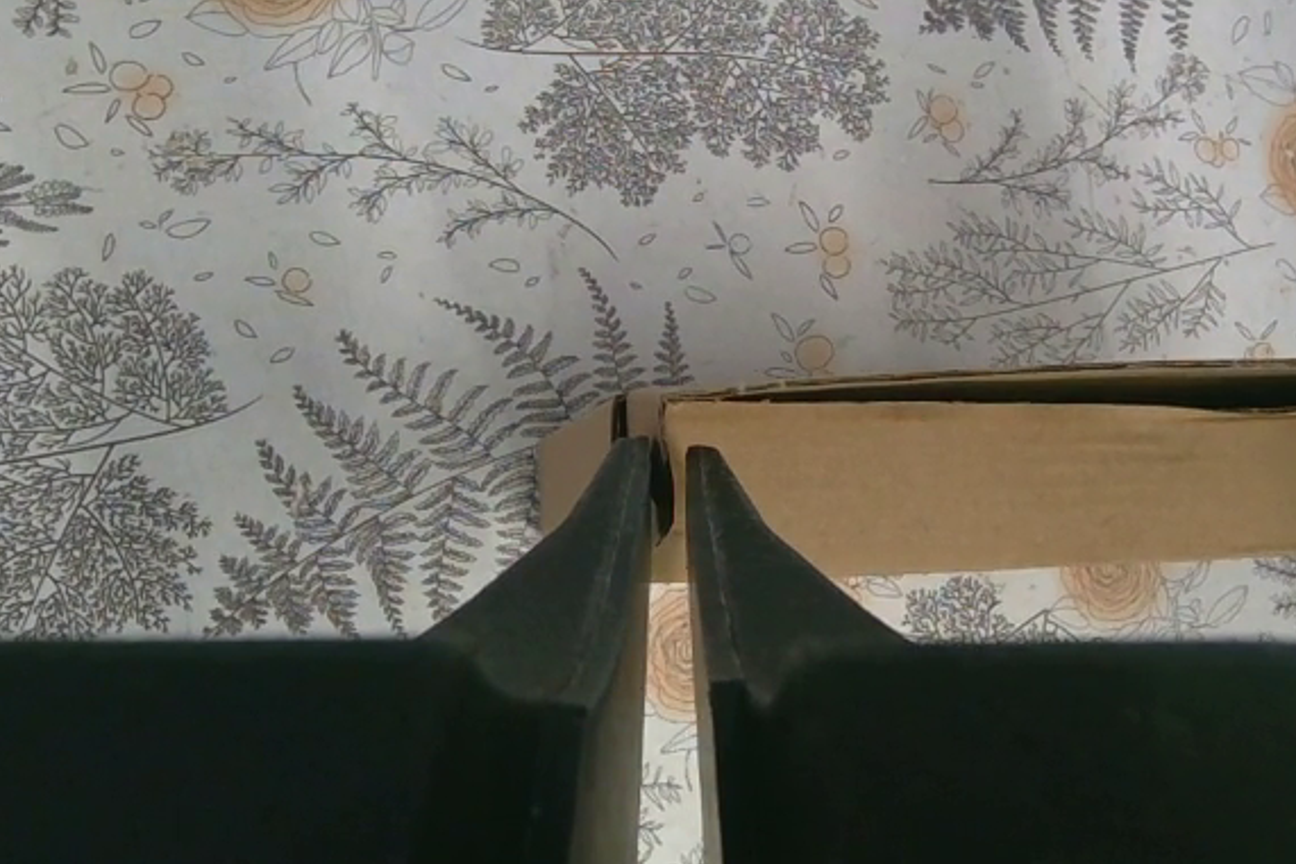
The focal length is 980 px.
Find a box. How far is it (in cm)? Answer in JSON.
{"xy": [1042, 468], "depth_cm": 17.8}
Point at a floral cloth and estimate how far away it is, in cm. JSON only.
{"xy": [321, 123], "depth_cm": 28.0}
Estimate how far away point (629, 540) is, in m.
0.11
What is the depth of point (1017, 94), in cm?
33.5
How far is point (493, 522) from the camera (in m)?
0.28
